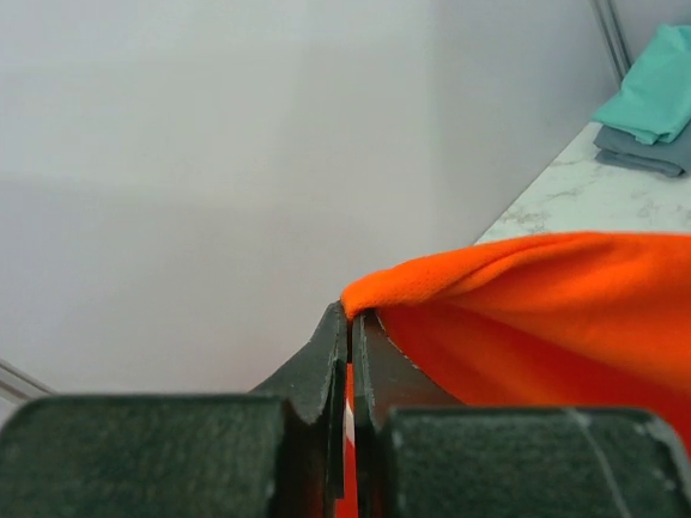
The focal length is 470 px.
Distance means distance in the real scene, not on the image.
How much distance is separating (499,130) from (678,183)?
0.319 metres

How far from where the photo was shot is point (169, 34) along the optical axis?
0.638m

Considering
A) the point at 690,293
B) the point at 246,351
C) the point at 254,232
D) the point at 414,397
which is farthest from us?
the point at 246,351

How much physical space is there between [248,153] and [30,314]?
38.6 centimetres

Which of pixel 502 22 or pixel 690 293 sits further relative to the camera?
pixel 502 22

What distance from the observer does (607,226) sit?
2.581ft

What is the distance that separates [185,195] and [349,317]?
0.639 metres

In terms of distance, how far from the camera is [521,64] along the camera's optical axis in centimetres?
88.9

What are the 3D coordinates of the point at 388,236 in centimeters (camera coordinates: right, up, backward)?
(8.1, 4.3, -87.7)

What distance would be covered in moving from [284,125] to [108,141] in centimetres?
25.3

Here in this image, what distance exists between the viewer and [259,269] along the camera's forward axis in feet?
2.590

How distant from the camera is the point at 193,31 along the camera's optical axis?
649 millimetres

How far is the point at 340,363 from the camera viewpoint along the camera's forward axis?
0.317 feet

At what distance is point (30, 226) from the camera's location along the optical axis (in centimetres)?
63.7

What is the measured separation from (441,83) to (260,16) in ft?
1.099

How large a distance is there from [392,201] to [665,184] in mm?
463

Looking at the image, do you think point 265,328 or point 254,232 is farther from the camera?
point 265,328

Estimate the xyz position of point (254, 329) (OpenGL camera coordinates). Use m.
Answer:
(-0.157, -0.122, -0.818)

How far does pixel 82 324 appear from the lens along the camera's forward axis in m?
0.700

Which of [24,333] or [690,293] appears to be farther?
[24,333]

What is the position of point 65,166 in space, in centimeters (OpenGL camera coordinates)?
(-37.7, 12.4, -63.3)

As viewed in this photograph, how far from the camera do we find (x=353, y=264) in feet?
2.832

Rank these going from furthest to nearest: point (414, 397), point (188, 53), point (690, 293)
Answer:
point (188, 53), point (690, 293), point (414, 397)
